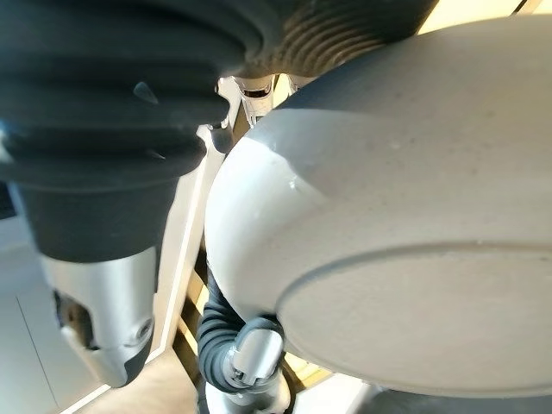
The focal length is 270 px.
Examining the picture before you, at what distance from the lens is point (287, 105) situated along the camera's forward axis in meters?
0.08

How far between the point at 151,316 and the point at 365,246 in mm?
76

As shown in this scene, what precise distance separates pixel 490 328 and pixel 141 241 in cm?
12.0

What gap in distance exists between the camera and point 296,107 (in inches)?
3.02

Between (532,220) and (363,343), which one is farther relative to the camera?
(363,343)

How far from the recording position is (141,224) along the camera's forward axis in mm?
61

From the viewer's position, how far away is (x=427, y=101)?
0.06 meters

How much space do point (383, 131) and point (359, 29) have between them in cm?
2.9

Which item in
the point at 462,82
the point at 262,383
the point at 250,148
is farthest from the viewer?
the point at 262,383

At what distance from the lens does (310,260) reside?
84 mm

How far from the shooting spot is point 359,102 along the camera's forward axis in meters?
0.07

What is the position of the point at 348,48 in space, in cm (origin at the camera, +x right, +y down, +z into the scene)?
(2.4, -4.9, 7.8)

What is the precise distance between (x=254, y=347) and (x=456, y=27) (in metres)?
0.12

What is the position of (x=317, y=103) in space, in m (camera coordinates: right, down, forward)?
(0.015, -0.031, 0.073)

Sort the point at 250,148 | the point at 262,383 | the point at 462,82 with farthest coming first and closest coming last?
the point at 262,383
the point at 250,148
the point at 462,82

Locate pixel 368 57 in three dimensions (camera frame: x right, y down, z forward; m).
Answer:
(0.028, -0.043, 0.072)

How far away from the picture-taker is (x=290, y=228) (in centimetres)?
7.8

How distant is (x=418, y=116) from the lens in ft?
0.20

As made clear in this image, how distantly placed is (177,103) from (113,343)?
0.08 m

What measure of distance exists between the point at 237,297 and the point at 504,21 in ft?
0.37

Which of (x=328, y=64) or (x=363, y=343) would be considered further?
(x=363, y=343)

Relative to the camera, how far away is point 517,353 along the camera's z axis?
10.8 centimetres

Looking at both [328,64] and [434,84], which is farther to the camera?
[328,64]
